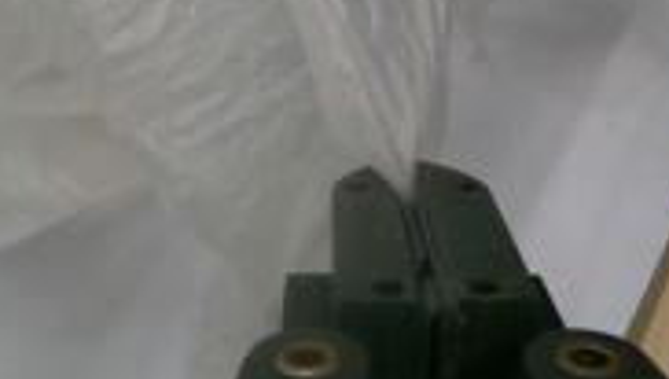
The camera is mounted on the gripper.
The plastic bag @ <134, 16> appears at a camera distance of 14.3 centimeters.
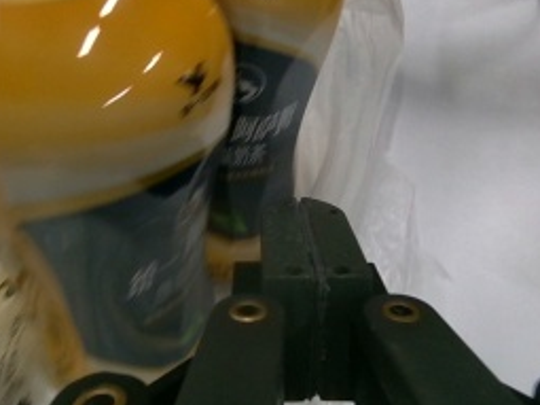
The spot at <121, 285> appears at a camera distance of 9.3 centimeters.
